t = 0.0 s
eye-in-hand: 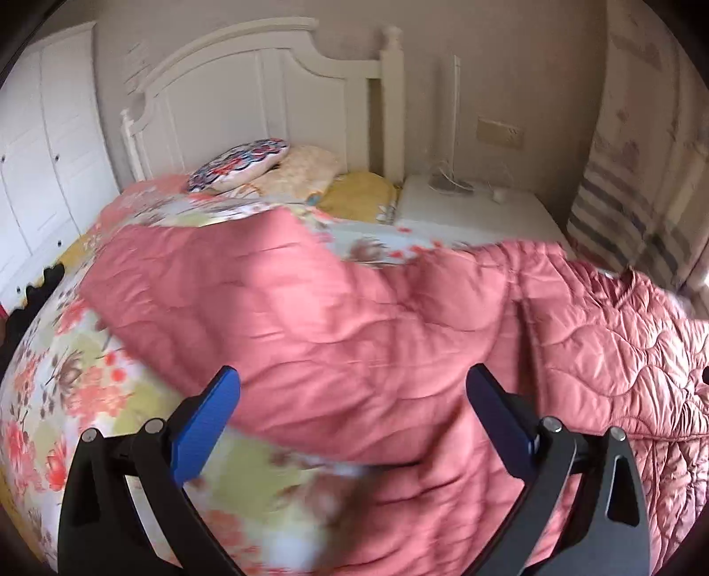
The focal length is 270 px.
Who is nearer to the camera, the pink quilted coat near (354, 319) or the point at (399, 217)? The pink quilted coat near (354, 319)
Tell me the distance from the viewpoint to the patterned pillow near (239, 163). ~27 in
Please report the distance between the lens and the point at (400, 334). ~8 in
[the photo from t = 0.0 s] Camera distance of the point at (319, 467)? ~6 in
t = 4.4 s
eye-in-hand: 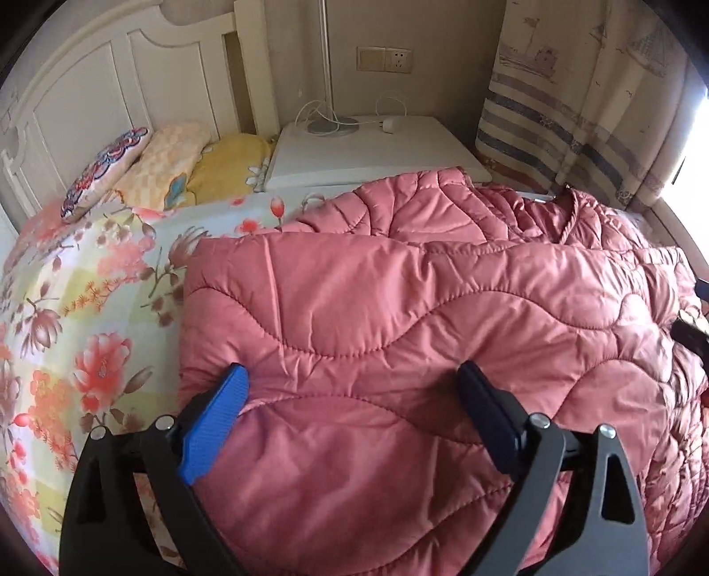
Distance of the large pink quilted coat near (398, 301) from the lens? ~5 in
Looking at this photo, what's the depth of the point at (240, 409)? ~4 in
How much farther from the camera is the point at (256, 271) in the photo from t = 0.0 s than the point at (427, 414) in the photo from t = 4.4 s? 3 in
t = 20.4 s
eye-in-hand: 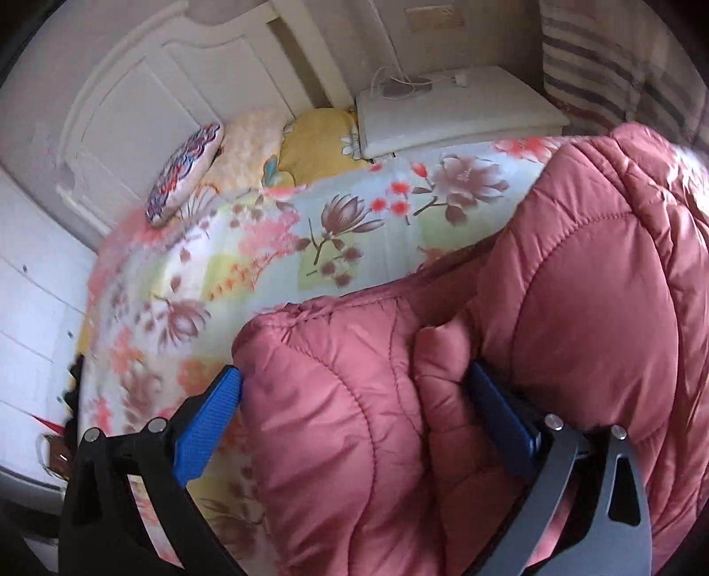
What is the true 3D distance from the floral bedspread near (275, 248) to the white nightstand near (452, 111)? ~21 in
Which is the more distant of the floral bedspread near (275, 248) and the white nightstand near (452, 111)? The white nightstand
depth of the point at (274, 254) ~10 in
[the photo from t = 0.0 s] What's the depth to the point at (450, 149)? ~32 in
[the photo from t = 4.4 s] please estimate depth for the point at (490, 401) ~3 in
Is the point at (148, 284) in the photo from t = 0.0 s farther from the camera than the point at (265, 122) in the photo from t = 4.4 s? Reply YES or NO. NO
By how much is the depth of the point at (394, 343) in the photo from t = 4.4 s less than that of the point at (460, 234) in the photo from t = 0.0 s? 19 in
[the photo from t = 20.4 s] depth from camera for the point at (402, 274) ~8 in
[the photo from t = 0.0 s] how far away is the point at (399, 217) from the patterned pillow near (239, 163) ~19 in
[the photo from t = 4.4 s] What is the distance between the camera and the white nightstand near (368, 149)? ~23 in
